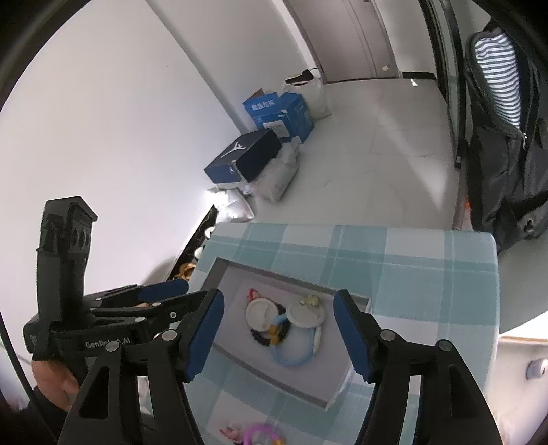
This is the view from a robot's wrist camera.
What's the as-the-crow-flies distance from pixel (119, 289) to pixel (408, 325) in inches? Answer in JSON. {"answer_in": 12.1}
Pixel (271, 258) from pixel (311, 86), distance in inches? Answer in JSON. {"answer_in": 51.9}
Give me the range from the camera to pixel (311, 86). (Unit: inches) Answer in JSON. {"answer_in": 43.7}
